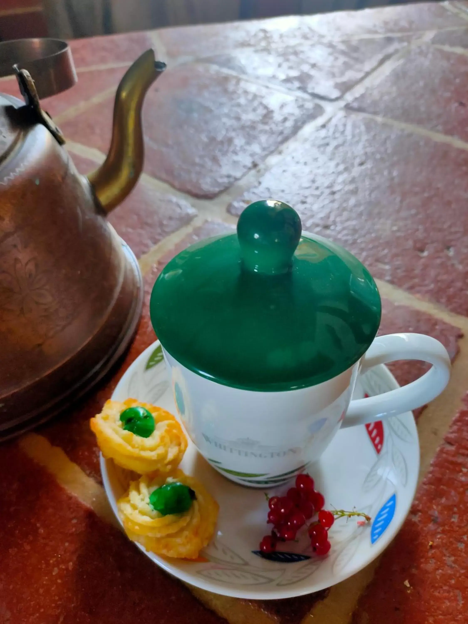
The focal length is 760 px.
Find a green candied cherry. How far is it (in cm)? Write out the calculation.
Position in the image: (172, 498)
Edge pixels: (150, 502), (195, 495)
Span in the image = √((195 - 150)² + (502 - 495)²) = 46 px
True span ≈ 2.1 cm
Depth = focal length · true span / span in the image = 760 · 2.1 / 46 = 34.7 cm
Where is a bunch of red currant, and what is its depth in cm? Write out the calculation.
Position in the image: (297, 516)
Edge pixels: (260, 541), (367, 515)
Span in the image = √((367 - 260)² + (541 - 515)²) = 110 px
True span ≈ 5.3 cm
Depth = focal length · true span / span in the image = 760 · 5.3 / 110 = 36.6 cm
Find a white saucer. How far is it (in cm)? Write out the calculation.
Position in the image: (243, 511)
Edge pixels: (106, 492), (410, 502)
Span in the image = √((410 - 106)² + (502 - 492)²) = 304 px
True span ≈ 15.0 cm
Depth = focal length · true span / span in the image = 760 · 15.0 / 304 = 37.5 cm
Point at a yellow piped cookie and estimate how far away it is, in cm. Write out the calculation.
Position in the image: (168, 525)
Edge pixels: (117, 501), (213, 528)
Span in the image = √((213 - 117)² + (528 - 501)²) = 100 px
True span ≈ 4.6 cm
Depth = focal length · true span / span in the image = 760 · 4.6 / 100 = 35.0 cm
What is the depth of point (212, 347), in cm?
30.4
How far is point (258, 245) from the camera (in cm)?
30.3
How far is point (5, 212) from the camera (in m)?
0.374
